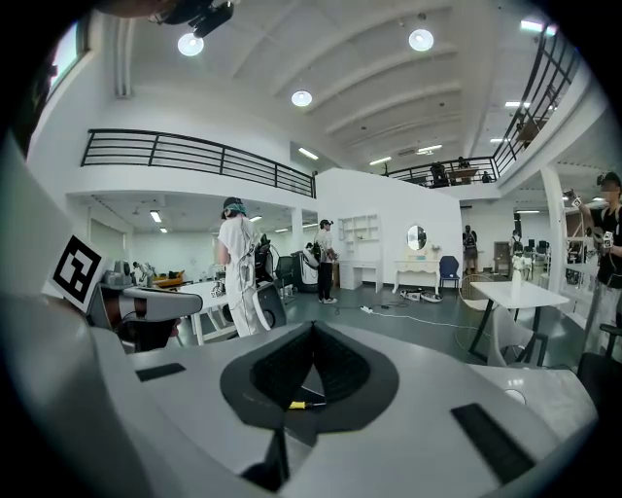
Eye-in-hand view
[request] From the camera, how far is the point at column 324, row 297?
[reply] ~9.9 ft
[request] From the camera, how far is the point at column 260, row 174?
[reply] ~11.8 ft
[request] From the camera, how far is the point at column 444, row 185?
[reply] ~12.1 ft
[request] From the camera, how far is the point at column 305, row 168?
[reply] ~20.4 ft
[request] From the camera, how far is the point at column 315, row 280?
[reply] ~11.8 ft
[request] From the camera, how far is the point at column 345, row 197?
[reply] ~13.4 ft
[request] What distance is the point at column 404, row 277 from the camera at?
[reply] ~10.5 ft
[request] Roughly how far is the point at column 324, row 297 from the point at column 345, row 197 in the actual scene?
[reply] ~9.2 ft
